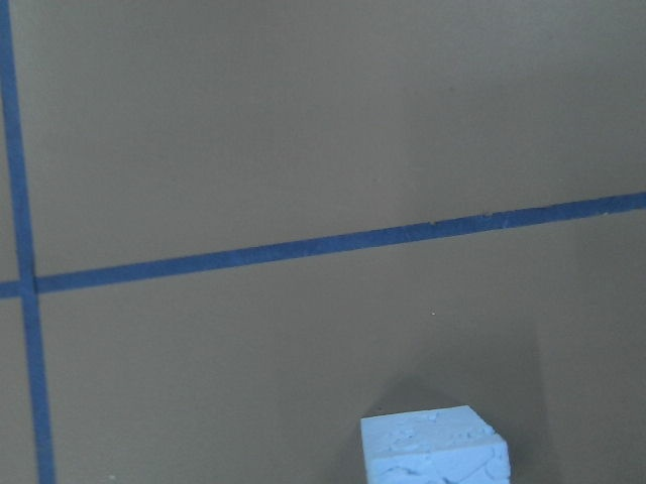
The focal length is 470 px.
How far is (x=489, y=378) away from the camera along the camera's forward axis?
267 mm

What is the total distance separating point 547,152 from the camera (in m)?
0.273

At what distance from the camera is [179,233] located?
0.272 m

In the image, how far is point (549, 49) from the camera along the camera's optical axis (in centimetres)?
27.6

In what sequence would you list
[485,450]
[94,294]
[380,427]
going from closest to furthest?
[485,450], [380,427], [94,294]

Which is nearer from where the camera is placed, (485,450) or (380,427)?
(485,450)

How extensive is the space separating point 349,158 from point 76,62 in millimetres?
172

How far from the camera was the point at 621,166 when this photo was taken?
273 mm

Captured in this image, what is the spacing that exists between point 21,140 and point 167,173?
0.088m

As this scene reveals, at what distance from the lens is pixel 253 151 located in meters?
0.275

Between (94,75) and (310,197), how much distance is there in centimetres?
14.7

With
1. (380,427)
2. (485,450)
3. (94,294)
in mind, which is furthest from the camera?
(94,294)

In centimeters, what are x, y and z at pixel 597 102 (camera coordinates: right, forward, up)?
(16.1, 27.5, 8.4)

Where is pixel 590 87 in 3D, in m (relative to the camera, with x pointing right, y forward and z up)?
(0.157, 0.275, 0.093)

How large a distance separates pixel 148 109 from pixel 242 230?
9.1cm

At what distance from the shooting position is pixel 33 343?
0.883 ft

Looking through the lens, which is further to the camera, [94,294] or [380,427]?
[94,294]

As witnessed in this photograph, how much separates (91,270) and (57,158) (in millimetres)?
69

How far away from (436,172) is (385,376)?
121 mm

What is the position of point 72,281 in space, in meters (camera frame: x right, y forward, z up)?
(-0.145, 0.271, -0.021)

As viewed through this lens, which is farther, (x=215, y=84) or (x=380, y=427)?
(x=215, y=84)

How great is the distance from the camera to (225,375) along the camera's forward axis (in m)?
0.268

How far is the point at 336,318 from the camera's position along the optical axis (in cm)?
26.9
